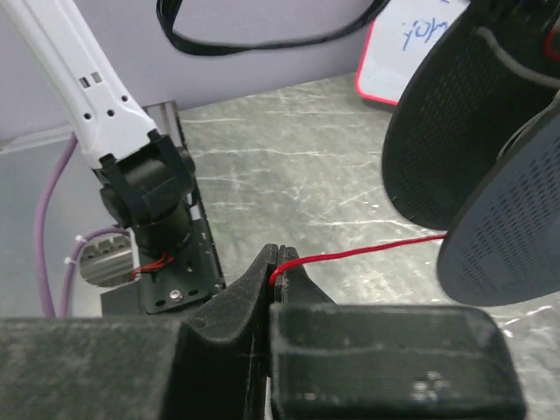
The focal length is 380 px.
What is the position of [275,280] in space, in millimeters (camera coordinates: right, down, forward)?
(-1, 19, 105)

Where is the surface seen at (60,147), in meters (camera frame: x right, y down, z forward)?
(-0.338, -0.097, 0.595)

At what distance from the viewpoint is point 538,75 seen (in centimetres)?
15.2

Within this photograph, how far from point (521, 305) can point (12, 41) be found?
718mm

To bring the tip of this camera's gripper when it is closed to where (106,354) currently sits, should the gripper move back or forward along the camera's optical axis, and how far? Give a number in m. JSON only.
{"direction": "back", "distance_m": 0.117}

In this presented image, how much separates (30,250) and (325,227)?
0.361 metres

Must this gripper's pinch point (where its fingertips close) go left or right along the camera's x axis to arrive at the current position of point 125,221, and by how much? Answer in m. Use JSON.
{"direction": "left", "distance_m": 0.147}

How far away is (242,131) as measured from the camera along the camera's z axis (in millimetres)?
608

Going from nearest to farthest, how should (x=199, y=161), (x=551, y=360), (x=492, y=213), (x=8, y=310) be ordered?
(x=492, y=213)
(x=551, y=360)
(x=8, y=310)
(x=199, y=161)

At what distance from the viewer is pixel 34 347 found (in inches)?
1.28

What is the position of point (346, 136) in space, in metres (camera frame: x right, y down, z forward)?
(0.104, -0.114, 0.587)

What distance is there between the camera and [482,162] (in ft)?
0.647

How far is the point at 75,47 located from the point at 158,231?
0.187m

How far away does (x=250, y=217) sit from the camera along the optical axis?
492mm

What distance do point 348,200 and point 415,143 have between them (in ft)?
1.037

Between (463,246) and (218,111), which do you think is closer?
(463,246)

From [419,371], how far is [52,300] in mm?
474

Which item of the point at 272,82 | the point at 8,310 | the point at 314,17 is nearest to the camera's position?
the point at 8,310

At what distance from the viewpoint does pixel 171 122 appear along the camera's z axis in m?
0.628

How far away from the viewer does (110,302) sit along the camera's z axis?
41.6cm

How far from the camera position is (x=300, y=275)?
107mm

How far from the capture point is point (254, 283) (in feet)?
0.334

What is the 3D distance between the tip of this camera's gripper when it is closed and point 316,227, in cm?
32.8

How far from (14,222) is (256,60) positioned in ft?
1.430

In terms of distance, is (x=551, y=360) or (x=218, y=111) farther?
(x=218, y=111)

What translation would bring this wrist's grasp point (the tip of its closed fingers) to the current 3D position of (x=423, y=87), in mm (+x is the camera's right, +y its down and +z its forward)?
(63, -72, 15)

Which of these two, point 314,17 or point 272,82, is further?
point 272,82
